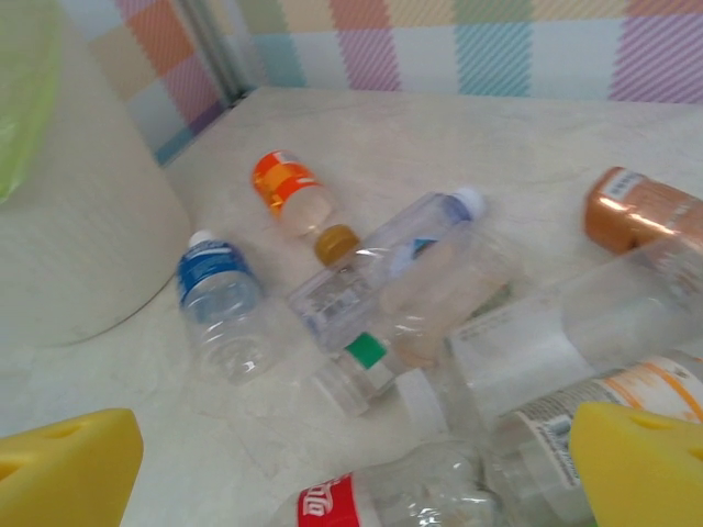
**Question:** Can you tell how far the small green-capped bottle near (363, 368) is from the camera?
**Answer:** 27.7 centimeters

**Question:** Can you tell how far the red-labelled bottle near (368, 496) is from the camera?
**Answer:** 21.6 centimeters

**Question:** Can you tell how far the surface at (60, 405) is from the camera?
**Answer:** 38.3 centimeters

**Question:** Can you tell how far the surface at (674, 46) is from the camera?
**Answer:** 41.1 centimeters

**Question:** Can you tell how far the surface at (516, 290) is from the camera?
**Answer:** 33.5 centimeters

